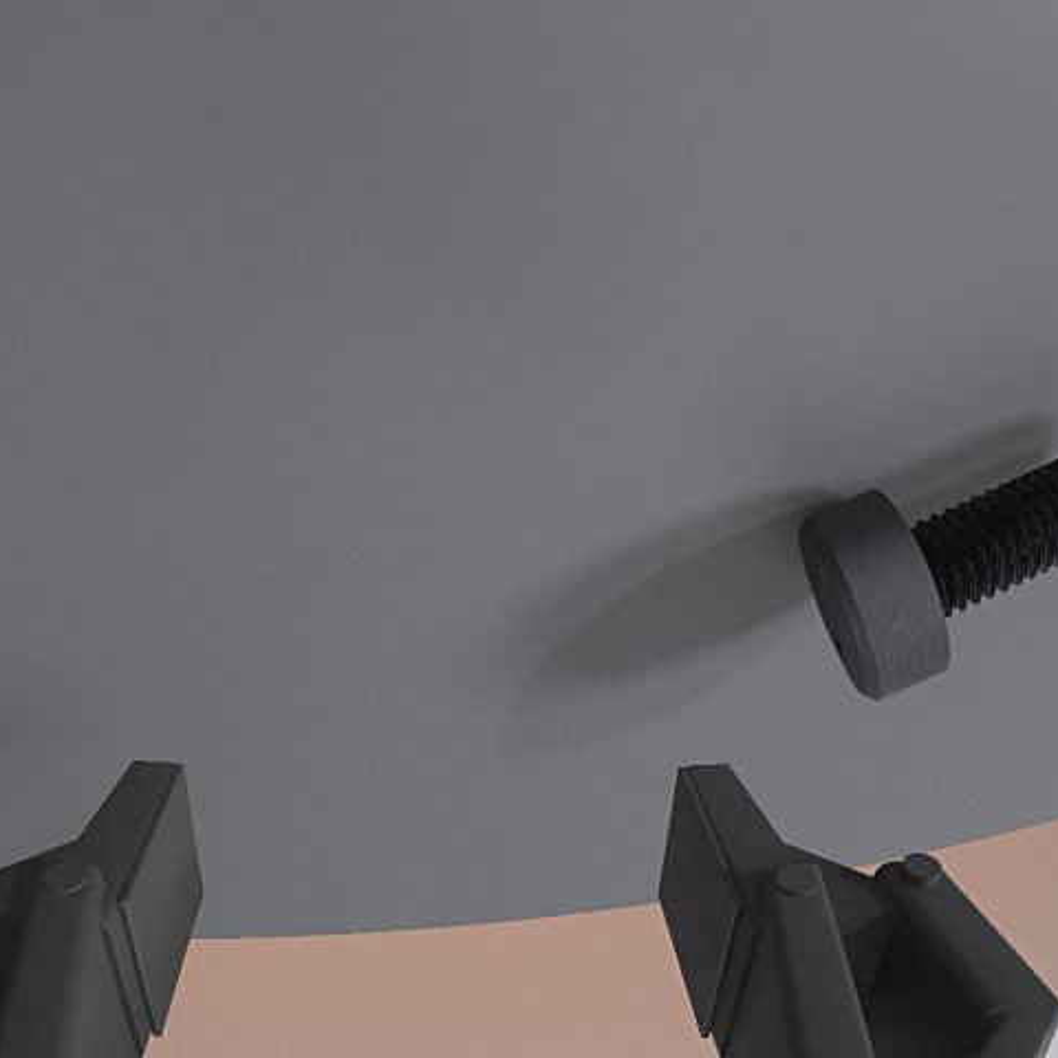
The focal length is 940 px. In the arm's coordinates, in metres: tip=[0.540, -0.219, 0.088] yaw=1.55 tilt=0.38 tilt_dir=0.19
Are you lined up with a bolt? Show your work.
Bolt: pixel (973, 549)
Going straight down, the gripper lands at: (401, 520)
Error right in the image ≈ 0.104 m
Error up in the image ≈ 0.005 m (measured parallel to the ground, though from here the point appears below the landing spot)
Image right, in the arm's axes = (cos(yaw), sin(yaw)) = (cos(1.55), sin(1.55)) = (0.021, 1.000)
Image up, in the arm's axes = (-sin(yaw), cos(yaw)) = (-1.000, 0.021)
Move = error right × image right + error up × image up = 0.104 × (0.021, 1.000) + 0.005 × (-1.000, 0.021) = (-0.003, 0.104) m
New position = tip + move = (0.540, -0.219) + (-0.003, 0.104) = (0.537, -0.115) m
Distance to move = √((-0.003)² + 0.104²) = 0.104 m
Lined up (within 0.02 m)? 0.104 ≥ 0.02, so no
